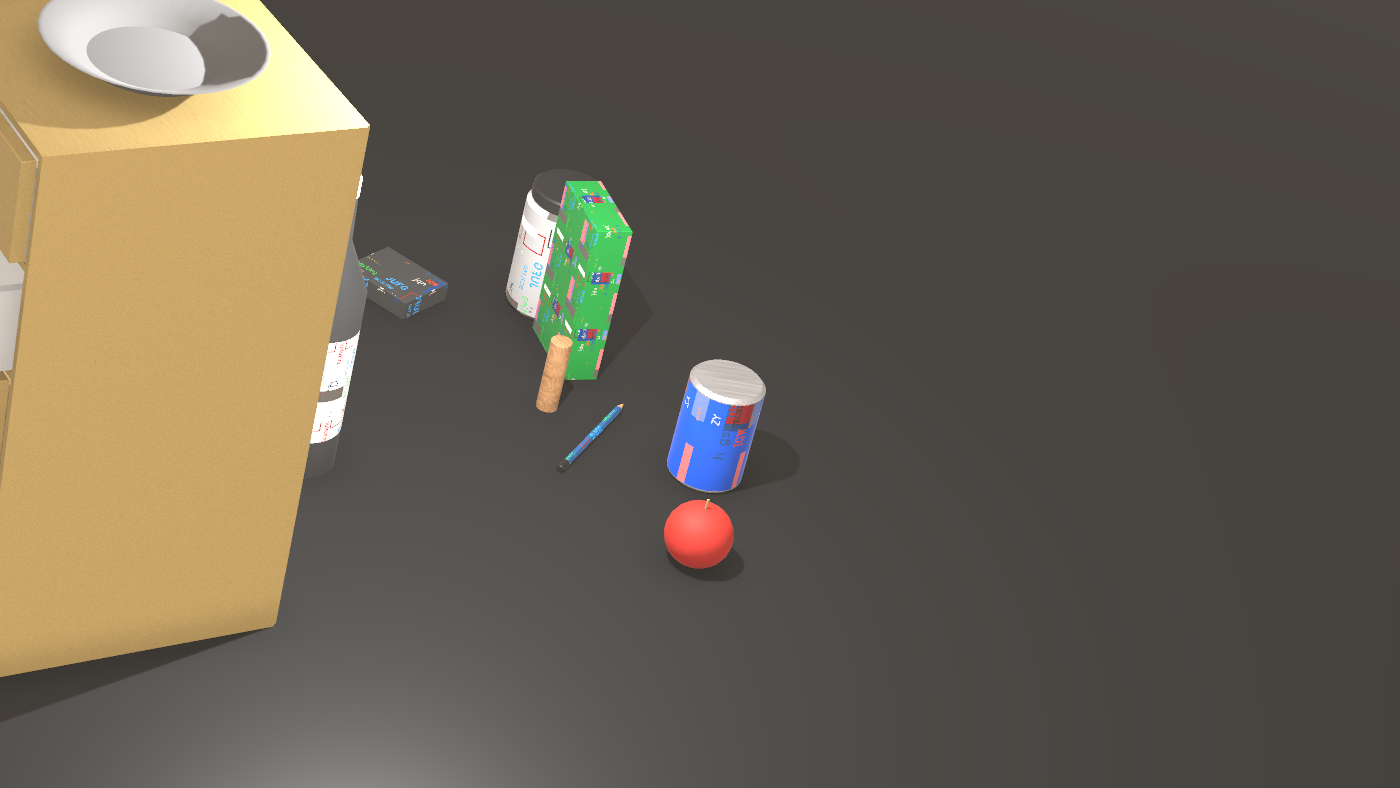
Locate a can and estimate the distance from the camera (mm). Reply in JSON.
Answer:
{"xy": [716, 426], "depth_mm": 2931}

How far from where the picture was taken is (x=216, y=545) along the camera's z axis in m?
2.570

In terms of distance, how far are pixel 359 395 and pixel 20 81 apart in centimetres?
71.0

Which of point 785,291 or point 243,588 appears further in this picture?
point 785,291

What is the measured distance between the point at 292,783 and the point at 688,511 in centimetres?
51.2

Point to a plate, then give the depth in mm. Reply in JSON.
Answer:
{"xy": [157, 44], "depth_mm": 2427}

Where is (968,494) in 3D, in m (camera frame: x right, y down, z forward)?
(0.266, 0.100, 3.078)

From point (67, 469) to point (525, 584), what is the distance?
1.647 ft

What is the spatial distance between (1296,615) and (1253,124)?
1079 millimetres

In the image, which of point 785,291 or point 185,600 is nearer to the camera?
point 185,600

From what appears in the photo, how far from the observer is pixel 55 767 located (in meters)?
2.452

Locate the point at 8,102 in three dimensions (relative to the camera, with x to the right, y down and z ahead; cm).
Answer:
(-51.4, -21.7, 231.0)

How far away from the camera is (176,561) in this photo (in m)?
2.557

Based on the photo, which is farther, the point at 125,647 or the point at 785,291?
the point at 785,291

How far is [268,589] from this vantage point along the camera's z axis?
2632 millimetres

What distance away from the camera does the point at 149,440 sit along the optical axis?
2.466 meters

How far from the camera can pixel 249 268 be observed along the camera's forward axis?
7.934 feet

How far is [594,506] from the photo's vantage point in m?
2.916

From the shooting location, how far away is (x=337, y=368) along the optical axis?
9.161ft
